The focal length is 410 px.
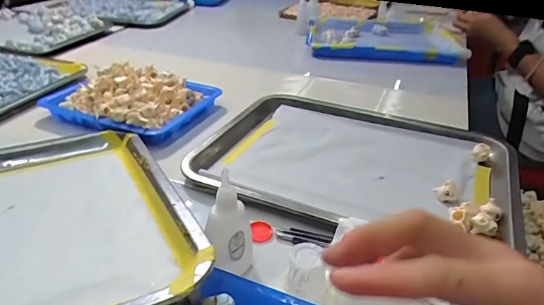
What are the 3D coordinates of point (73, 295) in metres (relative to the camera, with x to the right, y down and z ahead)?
(-0.130, 0.094, 0.268)

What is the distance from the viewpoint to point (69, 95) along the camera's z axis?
0.60 metres

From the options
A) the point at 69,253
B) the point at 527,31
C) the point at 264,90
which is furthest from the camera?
the point at 527,31

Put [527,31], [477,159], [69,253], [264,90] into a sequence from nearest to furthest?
[69,253], [477,159], [264,90], [527,31]

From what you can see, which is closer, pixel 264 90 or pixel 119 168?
pixel 119 168

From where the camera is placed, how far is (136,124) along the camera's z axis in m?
0.52

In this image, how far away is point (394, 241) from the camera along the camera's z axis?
0.18m

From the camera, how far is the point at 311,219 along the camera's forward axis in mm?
395

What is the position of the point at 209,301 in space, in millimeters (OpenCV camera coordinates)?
(-45, 106, 291)

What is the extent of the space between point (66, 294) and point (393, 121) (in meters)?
0.45

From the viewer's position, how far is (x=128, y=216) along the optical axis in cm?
35.8

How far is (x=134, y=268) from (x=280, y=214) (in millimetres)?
157

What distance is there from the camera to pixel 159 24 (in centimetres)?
99.3

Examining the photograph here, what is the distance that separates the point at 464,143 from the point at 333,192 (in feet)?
0.70

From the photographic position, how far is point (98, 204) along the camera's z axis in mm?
381

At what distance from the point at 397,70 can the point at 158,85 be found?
1.689ft

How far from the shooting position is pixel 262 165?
0.48 metres

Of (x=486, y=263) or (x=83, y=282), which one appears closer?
(x=486, y=263)

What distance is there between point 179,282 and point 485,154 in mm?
412

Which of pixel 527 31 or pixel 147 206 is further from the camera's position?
pixel 527 31

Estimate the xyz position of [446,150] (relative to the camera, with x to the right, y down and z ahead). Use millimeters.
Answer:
(228, -2, 531)

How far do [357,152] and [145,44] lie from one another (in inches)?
28.84

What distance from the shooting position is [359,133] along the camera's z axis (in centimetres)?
55.9
